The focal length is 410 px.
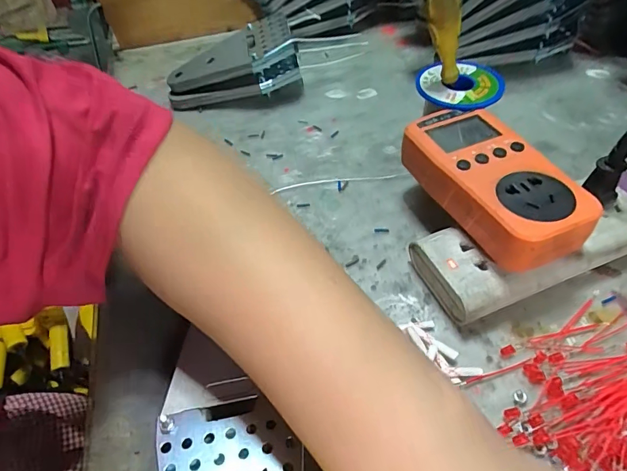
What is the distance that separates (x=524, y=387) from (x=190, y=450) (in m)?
0.18

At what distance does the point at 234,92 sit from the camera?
1.342 ft

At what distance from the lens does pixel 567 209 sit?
228mm

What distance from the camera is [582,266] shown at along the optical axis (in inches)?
10.11

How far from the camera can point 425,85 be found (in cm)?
31.8

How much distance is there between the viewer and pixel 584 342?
9.56 inches

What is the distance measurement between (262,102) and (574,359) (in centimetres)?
34.3

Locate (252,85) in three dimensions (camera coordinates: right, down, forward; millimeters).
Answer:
(-60, -149, 406)

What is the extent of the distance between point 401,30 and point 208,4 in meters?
0.23

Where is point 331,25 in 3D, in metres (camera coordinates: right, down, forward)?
(0.022, -0.253, 0.492)

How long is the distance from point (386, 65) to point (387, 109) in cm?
8.1

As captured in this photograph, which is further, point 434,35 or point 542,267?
point 434,35

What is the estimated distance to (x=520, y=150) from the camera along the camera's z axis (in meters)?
0.27

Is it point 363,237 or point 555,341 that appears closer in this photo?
point 555,341

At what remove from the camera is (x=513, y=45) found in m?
0.42

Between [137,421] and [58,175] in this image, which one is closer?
[58,175]

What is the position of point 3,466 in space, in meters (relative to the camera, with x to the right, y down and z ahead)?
(-0.191, 0.142, 0.252)

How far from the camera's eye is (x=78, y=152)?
7.18 inches

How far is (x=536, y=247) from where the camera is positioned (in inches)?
8.67

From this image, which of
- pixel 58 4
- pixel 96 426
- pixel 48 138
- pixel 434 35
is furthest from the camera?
pixel 58 4

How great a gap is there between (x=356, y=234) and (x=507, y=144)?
0.12 meters

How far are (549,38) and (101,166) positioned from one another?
0.44 metres

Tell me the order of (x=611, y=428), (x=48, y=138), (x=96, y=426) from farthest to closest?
(x=96, y=426) > (x=611, y=428) > (x=48, y=138)
